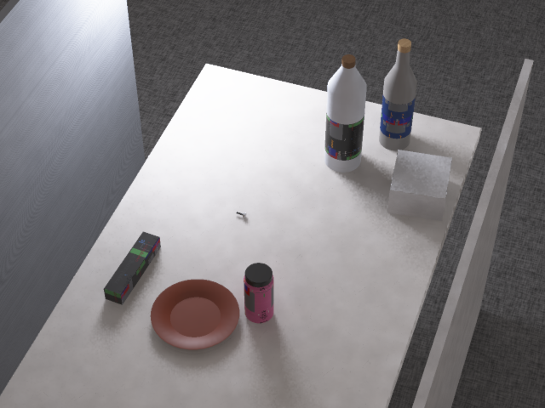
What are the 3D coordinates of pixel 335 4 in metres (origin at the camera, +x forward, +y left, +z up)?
(4.299, -0.237, 0.756)

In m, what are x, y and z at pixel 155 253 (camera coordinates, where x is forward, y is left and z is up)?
(2.513, 0.259, -0.110)

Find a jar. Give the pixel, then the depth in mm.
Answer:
[259, 292], 2306 mm

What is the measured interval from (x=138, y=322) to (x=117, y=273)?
121 millimetres

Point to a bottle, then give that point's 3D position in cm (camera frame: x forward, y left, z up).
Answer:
[345, 117], at (256.6, -16.4, 19.5)

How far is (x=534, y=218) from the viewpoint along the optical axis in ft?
11.63

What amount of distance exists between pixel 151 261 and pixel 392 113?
2.177 ft

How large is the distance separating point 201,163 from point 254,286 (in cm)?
51.1

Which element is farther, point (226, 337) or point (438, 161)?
point (438, 161)

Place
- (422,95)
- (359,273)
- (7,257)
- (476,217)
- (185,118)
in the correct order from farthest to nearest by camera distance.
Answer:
(422,95), (185,118), (7,257), (359,273), (476,217)

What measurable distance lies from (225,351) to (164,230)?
14.36 inches

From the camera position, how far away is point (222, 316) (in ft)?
7.85

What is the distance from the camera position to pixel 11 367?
2816 mm

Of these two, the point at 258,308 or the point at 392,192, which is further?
the point at 392,192

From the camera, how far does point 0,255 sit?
2.60m

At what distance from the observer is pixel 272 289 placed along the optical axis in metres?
2.33

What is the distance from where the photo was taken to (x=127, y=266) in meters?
2.45

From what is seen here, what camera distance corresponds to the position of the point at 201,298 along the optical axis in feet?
7.96

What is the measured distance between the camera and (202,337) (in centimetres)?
235.4
